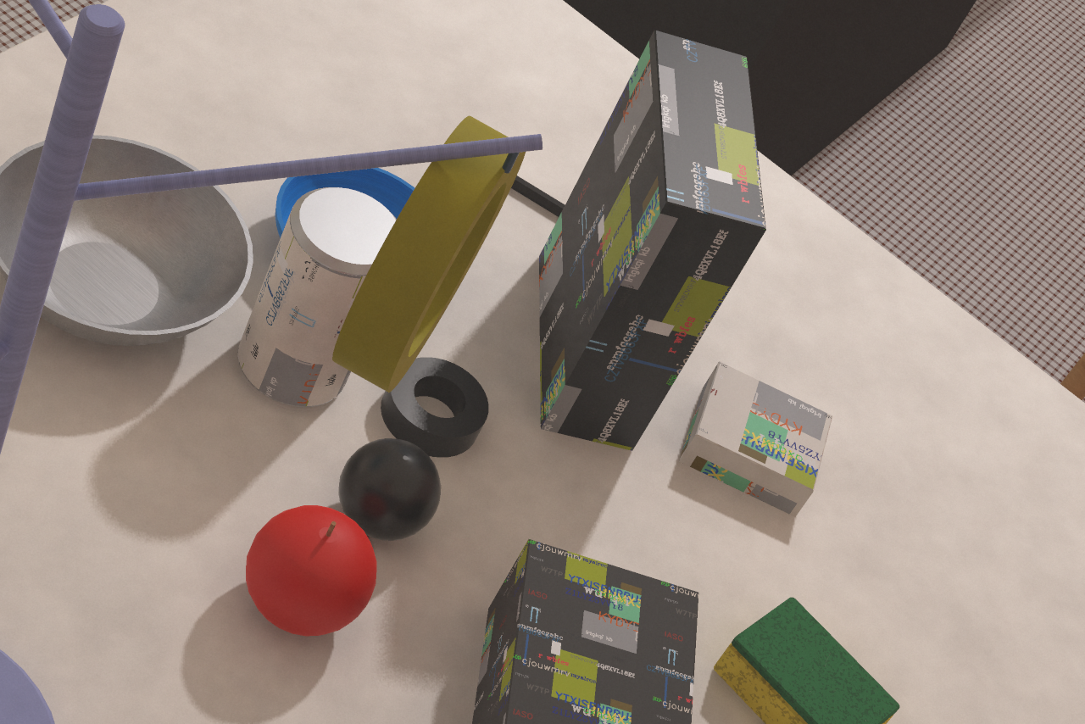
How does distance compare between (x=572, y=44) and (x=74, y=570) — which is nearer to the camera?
(x=74, y=570)

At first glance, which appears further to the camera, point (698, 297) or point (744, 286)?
point (744, 286)

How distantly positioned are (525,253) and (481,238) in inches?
22.26

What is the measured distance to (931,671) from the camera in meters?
1.329

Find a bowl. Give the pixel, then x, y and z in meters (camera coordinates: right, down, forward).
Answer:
(134, 248), at (-0.242, -0.067, 1.319)

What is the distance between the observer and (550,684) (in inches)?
44.64

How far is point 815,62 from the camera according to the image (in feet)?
7.680

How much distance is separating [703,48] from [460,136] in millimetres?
527

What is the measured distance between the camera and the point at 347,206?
1.233 m

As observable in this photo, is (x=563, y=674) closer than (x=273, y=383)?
Yes

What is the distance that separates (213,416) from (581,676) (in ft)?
0.891

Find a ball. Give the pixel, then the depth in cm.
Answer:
(390, 488), 120.6 cm

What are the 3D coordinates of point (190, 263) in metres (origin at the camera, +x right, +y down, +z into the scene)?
(-0.208, -0.058, 1.315)

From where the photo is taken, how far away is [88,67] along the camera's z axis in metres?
0.737

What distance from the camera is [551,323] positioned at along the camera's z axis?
1379 mm

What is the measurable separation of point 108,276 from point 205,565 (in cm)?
20.4

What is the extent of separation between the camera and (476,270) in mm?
1419

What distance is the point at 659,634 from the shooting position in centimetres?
118.2

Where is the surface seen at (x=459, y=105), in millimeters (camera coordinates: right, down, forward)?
(-56, -175, 1522)
